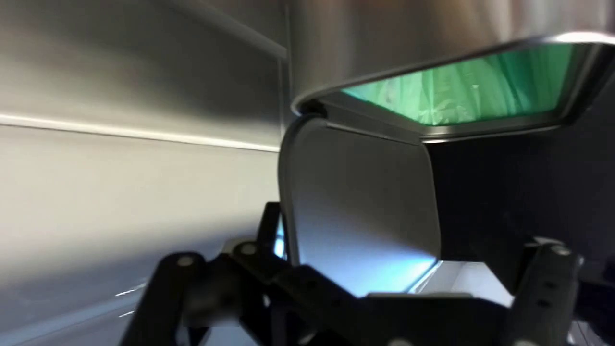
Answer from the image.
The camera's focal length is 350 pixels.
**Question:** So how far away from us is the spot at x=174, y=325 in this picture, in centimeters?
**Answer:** I'd say 8.1 cm.

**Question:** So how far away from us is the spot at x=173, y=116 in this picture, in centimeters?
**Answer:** I'd say 24.7 cm.

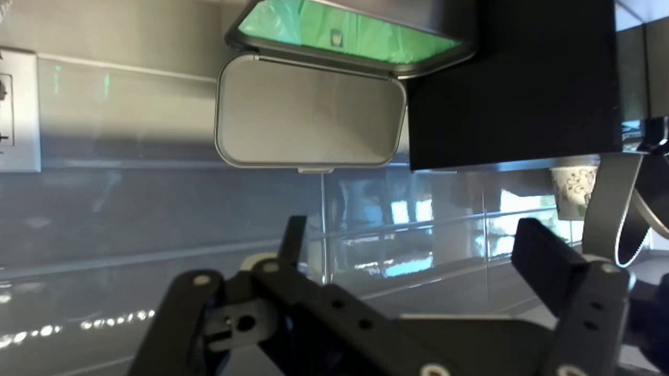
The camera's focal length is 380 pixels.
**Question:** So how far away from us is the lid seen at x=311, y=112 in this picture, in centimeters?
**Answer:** I'd say 41.8 cm.

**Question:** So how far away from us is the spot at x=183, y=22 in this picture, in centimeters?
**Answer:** I'd say 44.2 cm.

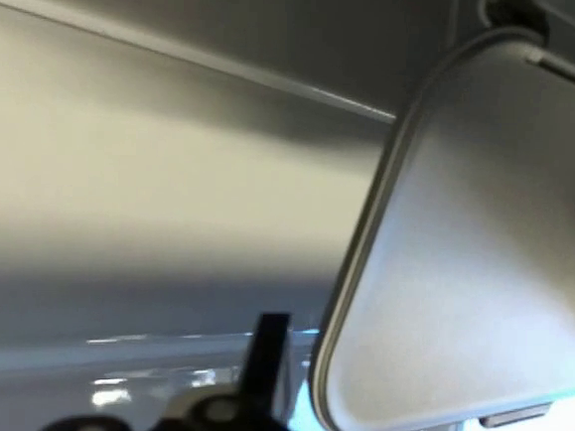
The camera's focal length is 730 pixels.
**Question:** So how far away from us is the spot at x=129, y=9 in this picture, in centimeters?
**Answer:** I'd say 23.9 cm.

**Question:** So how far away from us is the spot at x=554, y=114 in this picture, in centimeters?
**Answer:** I'd say 19.5 cm.

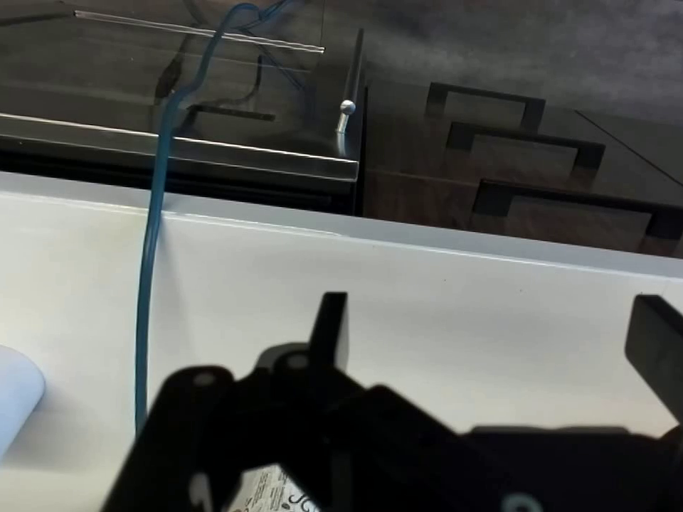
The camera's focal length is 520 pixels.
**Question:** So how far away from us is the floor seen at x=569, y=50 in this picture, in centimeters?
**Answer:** I'd say 175.8 cm.

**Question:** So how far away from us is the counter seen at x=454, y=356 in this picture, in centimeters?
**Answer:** I'd say 41.4 cm.

